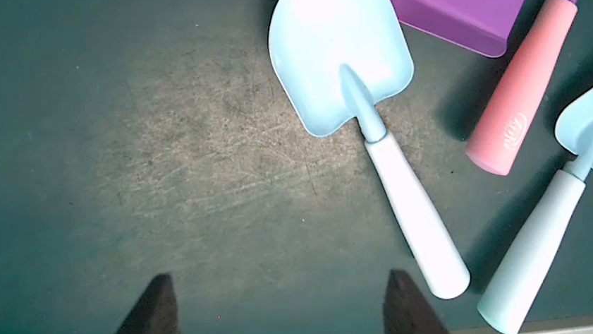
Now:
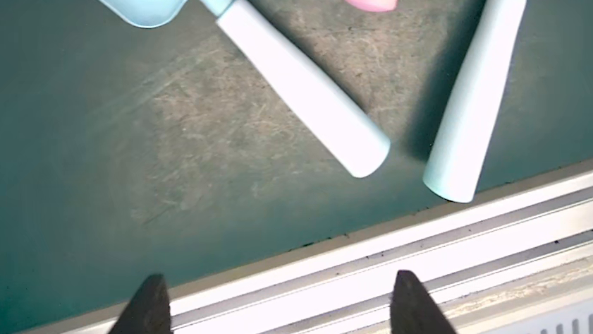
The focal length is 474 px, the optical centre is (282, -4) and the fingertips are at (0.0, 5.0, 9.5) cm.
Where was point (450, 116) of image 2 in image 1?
[512, 261]
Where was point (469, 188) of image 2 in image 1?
[517, 324]
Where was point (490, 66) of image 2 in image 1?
[553, 230]
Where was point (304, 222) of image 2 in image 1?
[365, 321]
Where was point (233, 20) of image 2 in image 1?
[383, 148]
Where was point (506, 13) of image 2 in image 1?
[570, 193]
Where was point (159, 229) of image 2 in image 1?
[252, 301]
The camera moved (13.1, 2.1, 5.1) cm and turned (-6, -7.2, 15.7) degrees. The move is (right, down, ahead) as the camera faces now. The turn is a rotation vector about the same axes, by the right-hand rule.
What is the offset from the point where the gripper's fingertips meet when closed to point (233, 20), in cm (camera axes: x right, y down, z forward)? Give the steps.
In image 1: (383, 148)
Lens distortion: small
With the camera's turn undone = (383, 148) rotated by (6, 7.2, -15.7) degrees = (475, 59)
Shift in x = 475 - 233 = 242 px
Pixels from centre = 475 - 282 = 193 px
Depth = (focal length × move right - pixels from centre × move ahead) / shift = (474 × 13.1 - 193 × 5.1) / 242 = (6209.4 - 984.3) / 242 = 5225.1 / 242 = 21.6 cm
Right of the camera = (x - centre x) × depth / focal length = (233 - 282) × 21.6 / 474 = -2.2 cm
Down from the camera = (y - centre y) × depth / focal length = (20 - (-4)) × 21.6 / 474 = 1.1 cm
Offset = (right, down, depth) - fingertips = (-2.2, 1.1, 21.6) - (0.0, 5.0, 9.5) = (-2.2, -3.9, 12.1) cm
Between the fingers? no
